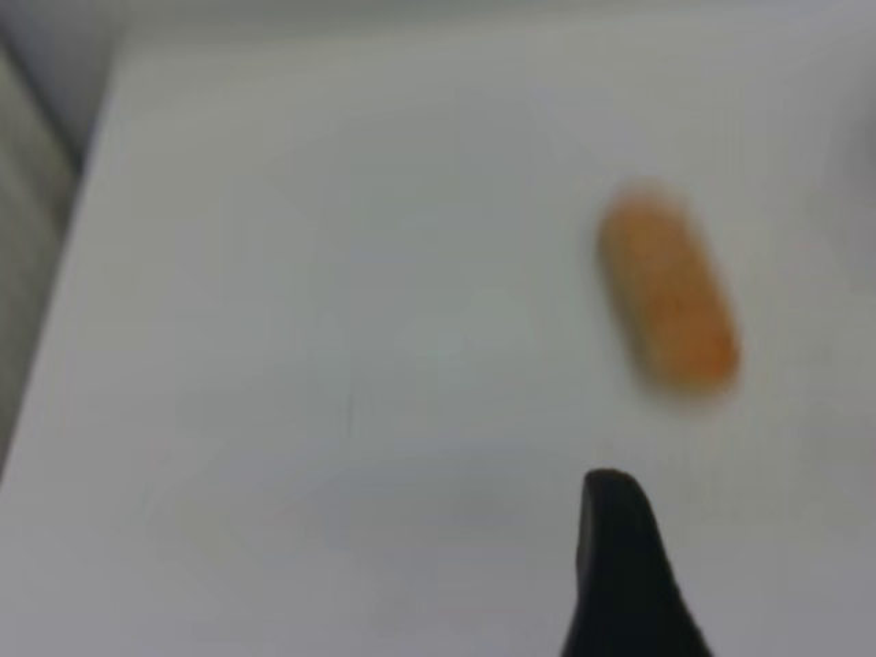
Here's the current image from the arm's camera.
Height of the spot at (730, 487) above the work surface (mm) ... 0
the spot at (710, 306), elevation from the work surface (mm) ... 38
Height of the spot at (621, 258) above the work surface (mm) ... 32
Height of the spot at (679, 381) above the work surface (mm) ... 28
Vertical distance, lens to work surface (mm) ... 458
